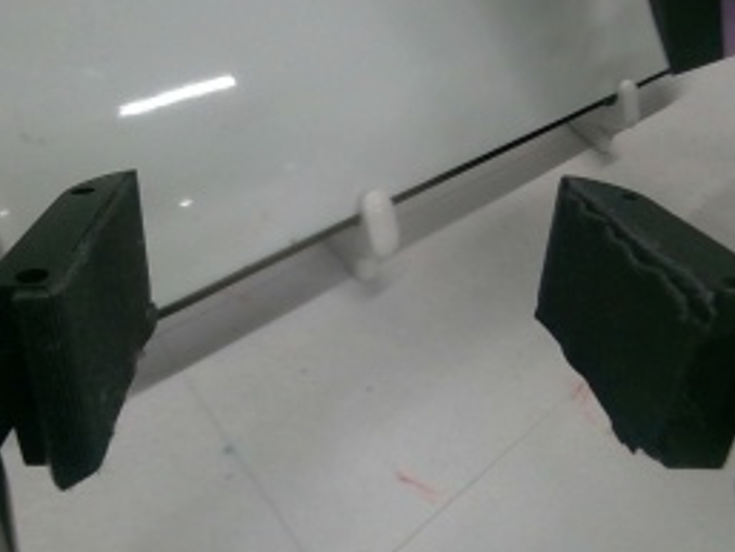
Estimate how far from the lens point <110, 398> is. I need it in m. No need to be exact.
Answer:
Depth: 0.09 m.
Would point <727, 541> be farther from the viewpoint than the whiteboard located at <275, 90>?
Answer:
yes
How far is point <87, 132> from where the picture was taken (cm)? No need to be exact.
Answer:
Point <87, 132> sits about 14 cm away.
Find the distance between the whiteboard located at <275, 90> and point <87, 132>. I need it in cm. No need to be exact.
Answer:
That's roughly 6 cm.
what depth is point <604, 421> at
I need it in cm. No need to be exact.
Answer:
Roughly 23 cm from the viewpoint.
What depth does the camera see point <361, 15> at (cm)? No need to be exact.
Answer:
Close to 19 cm.
